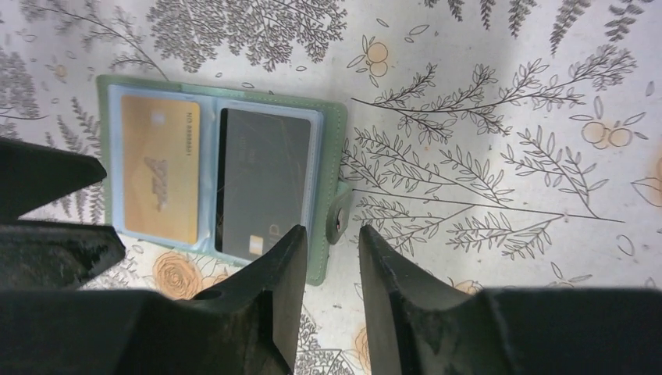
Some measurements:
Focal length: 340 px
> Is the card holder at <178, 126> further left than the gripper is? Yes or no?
Yes
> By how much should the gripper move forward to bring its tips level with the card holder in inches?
2.8
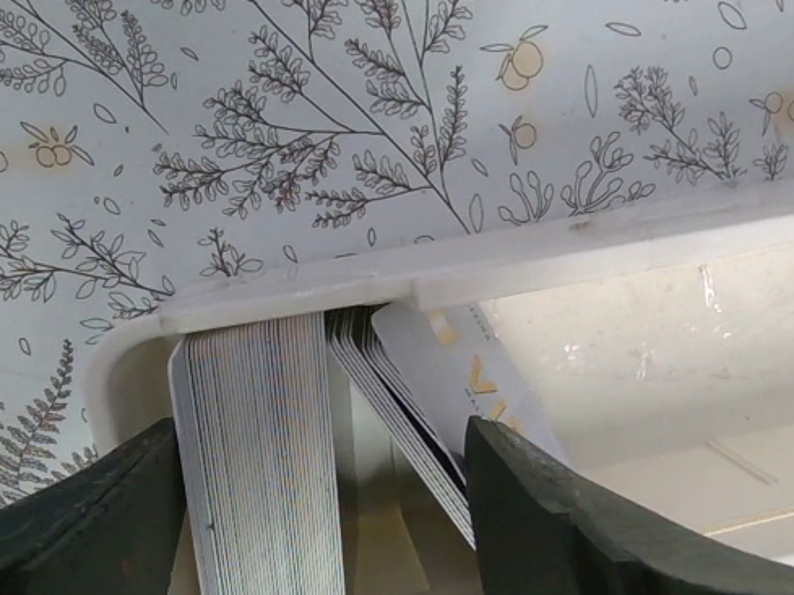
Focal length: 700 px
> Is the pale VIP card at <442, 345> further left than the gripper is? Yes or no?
No
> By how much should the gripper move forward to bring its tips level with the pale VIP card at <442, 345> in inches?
0.5
